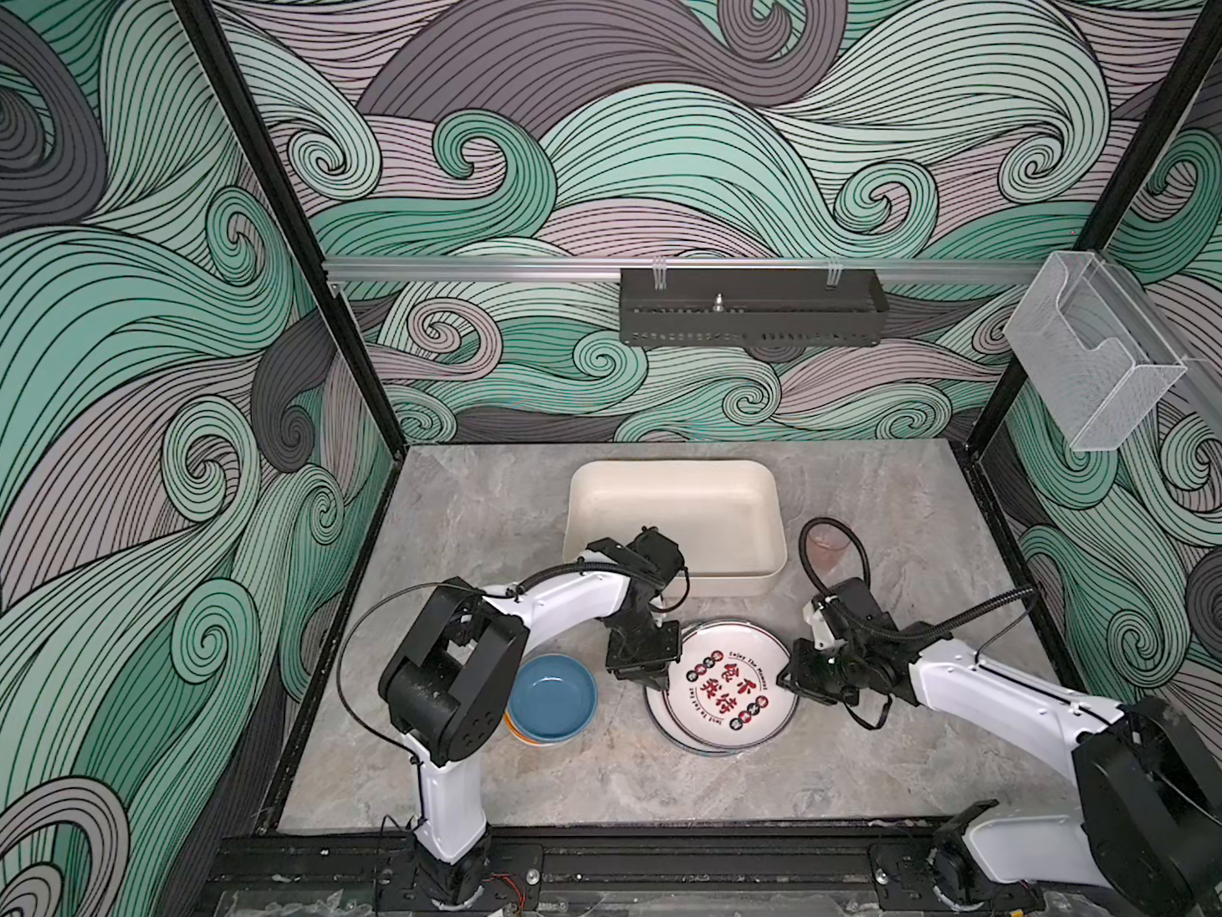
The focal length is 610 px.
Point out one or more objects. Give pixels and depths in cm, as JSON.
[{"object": "black base rail", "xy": [264, 867], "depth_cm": 76.2}]
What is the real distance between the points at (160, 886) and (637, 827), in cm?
54.6
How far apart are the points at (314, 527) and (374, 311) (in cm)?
38.3
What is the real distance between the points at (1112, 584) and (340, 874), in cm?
115.2
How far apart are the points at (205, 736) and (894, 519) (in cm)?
110.1
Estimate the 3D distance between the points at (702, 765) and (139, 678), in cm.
67.2
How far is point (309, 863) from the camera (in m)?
0.76
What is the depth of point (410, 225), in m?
0.95
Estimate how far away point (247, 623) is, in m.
0.83
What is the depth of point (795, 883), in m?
0.76
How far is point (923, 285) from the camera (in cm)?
103.4
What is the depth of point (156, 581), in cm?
68.5
